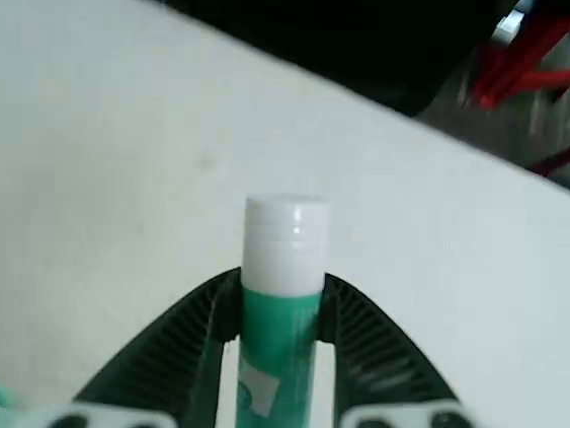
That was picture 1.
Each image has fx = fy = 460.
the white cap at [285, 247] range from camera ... 11.9 centimetres.
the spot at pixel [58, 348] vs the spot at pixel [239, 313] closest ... The spot at pixel [239, 313].
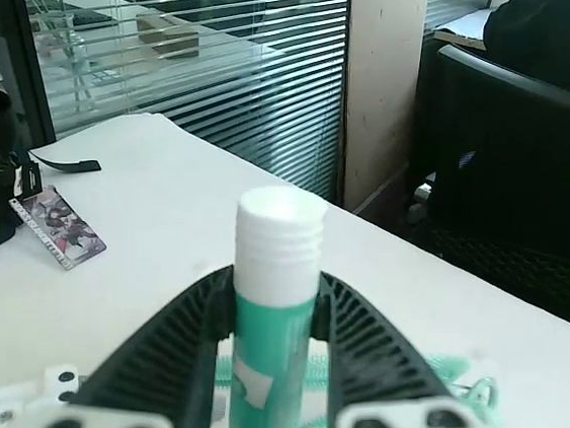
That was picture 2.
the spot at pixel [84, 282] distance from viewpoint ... 46.5 centimetres.
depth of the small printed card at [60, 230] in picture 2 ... 50.1 centimetres.
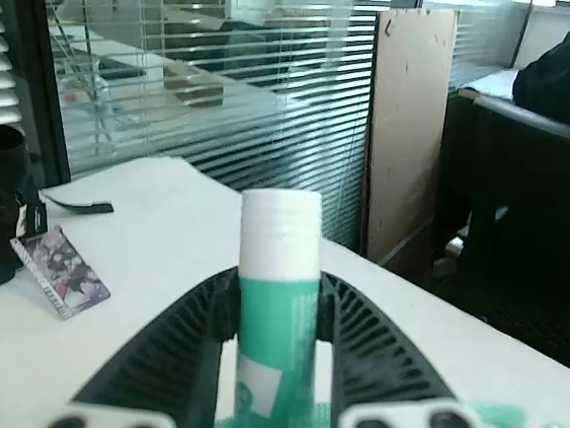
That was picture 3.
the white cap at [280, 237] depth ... 12.4 centimetres.
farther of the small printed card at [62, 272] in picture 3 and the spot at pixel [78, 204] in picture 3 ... The spot at pixel [78, 204] in picture 3.
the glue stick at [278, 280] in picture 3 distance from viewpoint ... 12.4 centimetres.
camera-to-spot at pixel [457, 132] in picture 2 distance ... 67.0 centimetres.
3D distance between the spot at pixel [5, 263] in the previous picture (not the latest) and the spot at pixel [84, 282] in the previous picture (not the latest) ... 8.8 centimetres.
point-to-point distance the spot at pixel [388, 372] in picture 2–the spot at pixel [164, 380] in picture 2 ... 4.4 centimetres.
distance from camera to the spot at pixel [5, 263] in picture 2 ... 47.6 centimetres.
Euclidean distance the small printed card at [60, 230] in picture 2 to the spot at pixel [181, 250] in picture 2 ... 13.2 centimetres.
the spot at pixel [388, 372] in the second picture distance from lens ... 9.2 centimetres.
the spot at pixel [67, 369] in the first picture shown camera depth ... 28.4 centimetres.
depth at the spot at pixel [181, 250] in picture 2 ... 50.7 centimetres.
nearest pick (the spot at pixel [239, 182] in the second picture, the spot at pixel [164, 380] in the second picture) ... The spot at pixel [164, 380] in the second picture.
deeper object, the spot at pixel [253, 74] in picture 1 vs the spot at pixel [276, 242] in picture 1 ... The spot at pixel [253, 74] in picture 1.
